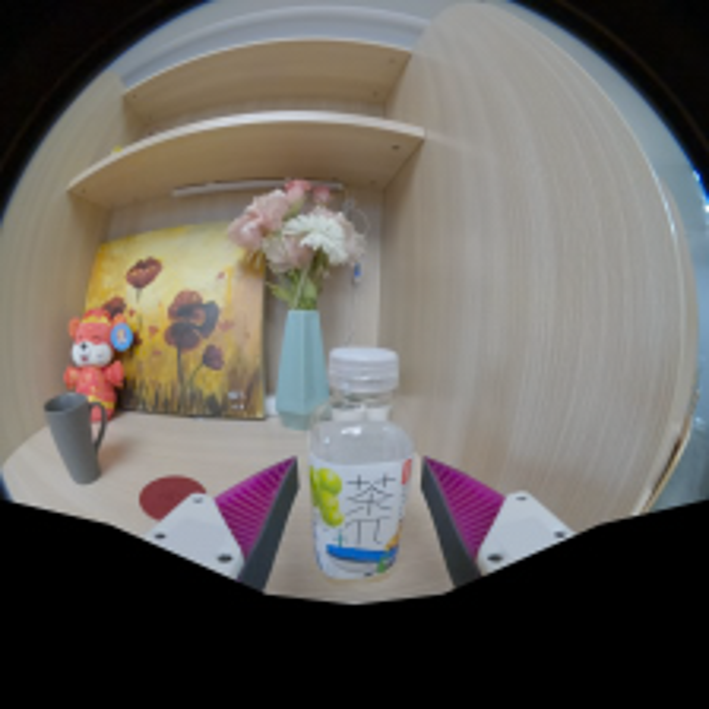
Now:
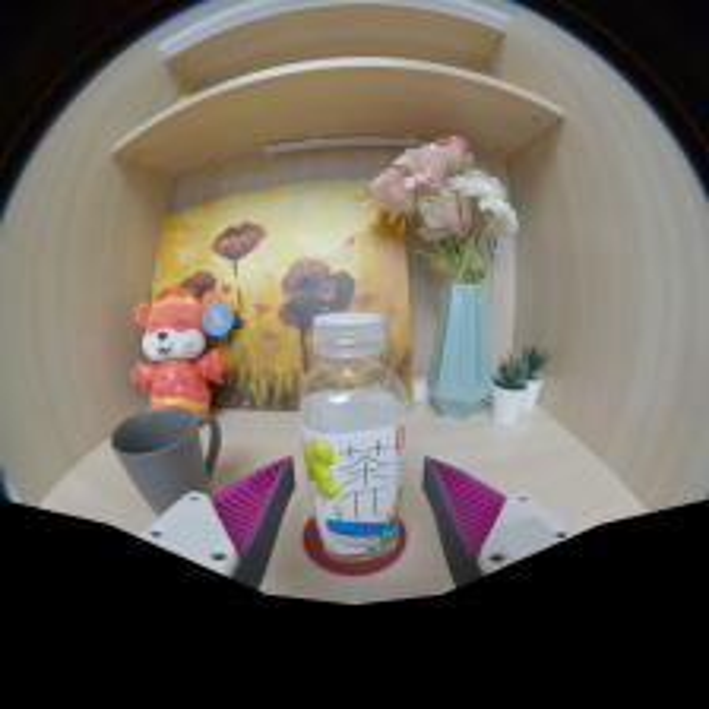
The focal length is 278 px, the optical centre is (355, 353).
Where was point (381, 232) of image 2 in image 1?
[244, 267]
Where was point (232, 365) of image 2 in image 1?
[131, 374]
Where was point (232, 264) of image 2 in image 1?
[137, 292]
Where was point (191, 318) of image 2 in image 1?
[103, 334]
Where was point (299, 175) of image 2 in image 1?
[196, 216]
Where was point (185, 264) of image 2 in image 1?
[107, 289]
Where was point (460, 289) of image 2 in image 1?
[294, 315]
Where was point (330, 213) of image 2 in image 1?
[209, 251]
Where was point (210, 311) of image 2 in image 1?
[116, 330]
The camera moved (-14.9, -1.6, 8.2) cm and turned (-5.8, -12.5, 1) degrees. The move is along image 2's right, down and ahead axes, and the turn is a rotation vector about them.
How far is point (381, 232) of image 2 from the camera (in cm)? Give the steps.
Match in image 1: (244, 267)
Lens distortion: too large to triangulate
Depth ≈ 42.1 cm
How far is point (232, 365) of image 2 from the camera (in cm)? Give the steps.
Match in image 1: (131, 374)
Lens distortion: too large to triangulate
Depth ≈ 43.9 cm
